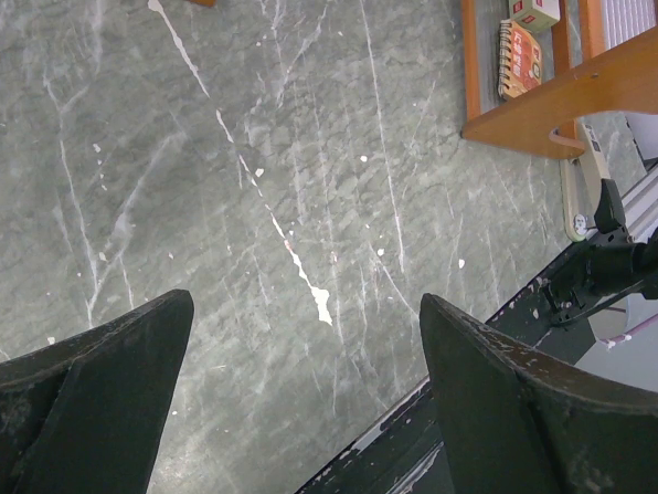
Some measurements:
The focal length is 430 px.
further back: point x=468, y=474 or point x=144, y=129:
Point x=144, y=129.
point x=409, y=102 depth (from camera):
0.471m.
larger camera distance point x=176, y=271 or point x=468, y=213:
Point x=468, y=213.
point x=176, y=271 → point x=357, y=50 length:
0.289m.
